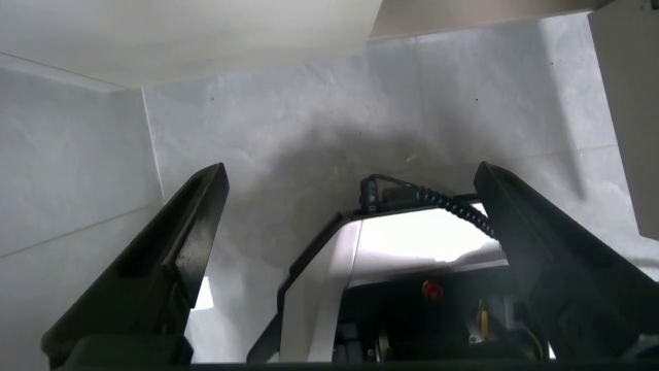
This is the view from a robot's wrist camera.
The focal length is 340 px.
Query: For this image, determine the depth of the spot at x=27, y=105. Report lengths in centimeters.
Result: It's roughly 41.9 centimeters from the lens.
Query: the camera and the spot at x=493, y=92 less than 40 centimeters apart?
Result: nope
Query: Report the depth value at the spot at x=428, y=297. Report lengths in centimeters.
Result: Close to 48.7 centimeters.
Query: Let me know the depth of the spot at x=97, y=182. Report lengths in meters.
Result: Roughly 0.531 meters.
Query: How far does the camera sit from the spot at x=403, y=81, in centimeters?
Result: Roughly 68.0 centimeters from the viewpoint.
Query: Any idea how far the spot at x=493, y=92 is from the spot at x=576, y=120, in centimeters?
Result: Close to 18.3 centimeters.
